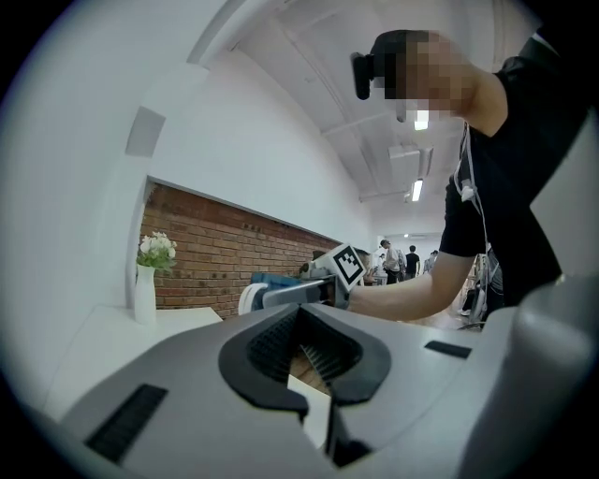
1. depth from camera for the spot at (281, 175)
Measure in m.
approximately 1.183 metres
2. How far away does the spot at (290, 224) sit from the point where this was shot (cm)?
approximately 130.7 centimetres
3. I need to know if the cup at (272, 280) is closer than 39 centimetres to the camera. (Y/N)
Y
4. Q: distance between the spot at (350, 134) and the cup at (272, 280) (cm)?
approximately 246.6 centimetres
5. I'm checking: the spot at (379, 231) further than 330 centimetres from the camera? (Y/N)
Y
